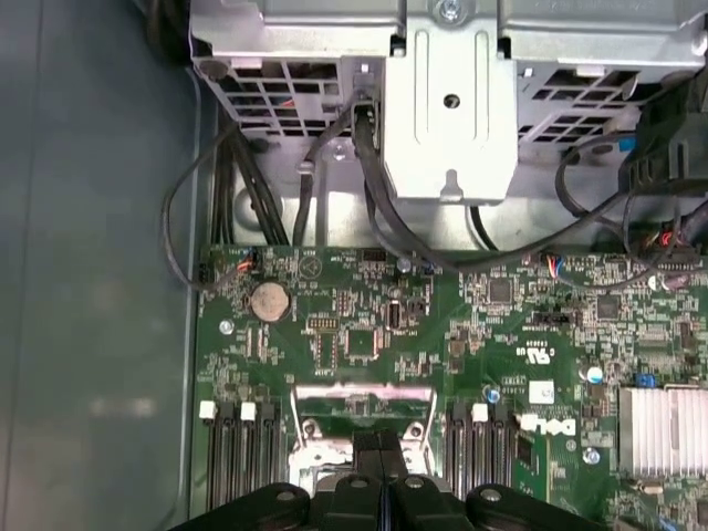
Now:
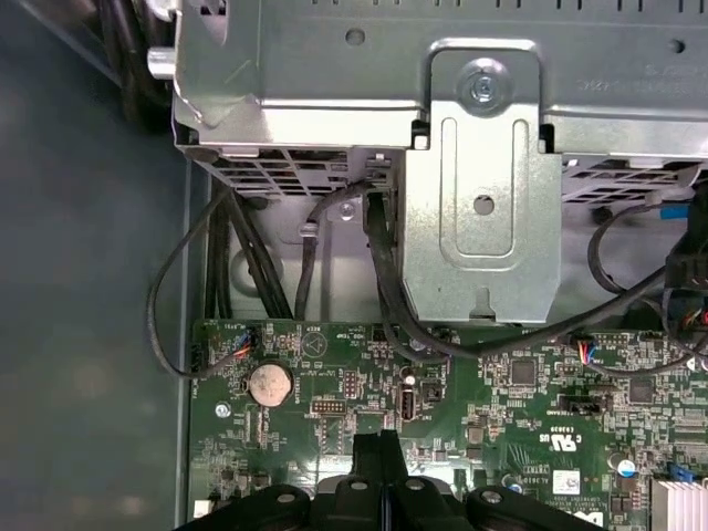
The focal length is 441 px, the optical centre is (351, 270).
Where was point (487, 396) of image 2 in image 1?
[467, 313]
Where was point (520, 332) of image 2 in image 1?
[496, 253]
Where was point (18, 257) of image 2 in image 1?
[64, 121]
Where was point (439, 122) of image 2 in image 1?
[413, 33]
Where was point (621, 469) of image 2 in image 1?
[590, 376]
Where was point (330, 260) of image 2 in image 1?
[325, 197]
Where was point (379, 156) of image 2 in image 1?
[364, 68]
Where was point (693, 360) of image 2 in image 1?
[653, 279]
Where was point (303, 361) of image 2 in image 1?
[300, 282]
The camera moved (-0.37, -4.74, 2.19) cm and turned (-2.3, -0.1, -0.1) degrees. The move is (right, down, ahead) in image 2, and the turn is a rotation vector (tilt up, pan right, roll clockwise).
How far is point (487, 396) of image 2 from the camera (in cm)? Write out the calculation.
Same point in image 1: (467, 313)
Lens distortion: small
Without the rotation = (467, 313) rotated by (2.3, 0.1, 0.1) degrees = (467, 295)
Parallax in y = 295 - 396 = -101 px
Pixels from centre = 295 - 270 = 25 px
Depth = (focal length × move down - pixels from centre × move ahead) / parallax = (441 × (-4.74) - 25 × 2.19) / (-101) = (-2090.34 - 54.75) / (-101) = -2145.09 / (-101) = 21.2 cm
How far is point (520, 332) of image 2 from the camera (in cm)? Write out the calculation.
Same point in image 1: (496, 253)
Lens distortion: small
Without the rotation = (496, 253) rotated by (2.3, 0.1, 0.1) degrees = (497, 235)
Parallax in y = 235 - 332 = -97 px
Pixels from centre = 235 - 270 = -35 px
Depth = (focal length × move down - pixels from centre × move ahead) / parallax = (441 × (-4.74) - (-35) × 2.19) / (-97) = (-2090.34 - (-76.65)) / (-97) = -2013.69 / (-97) = 20.8 cm
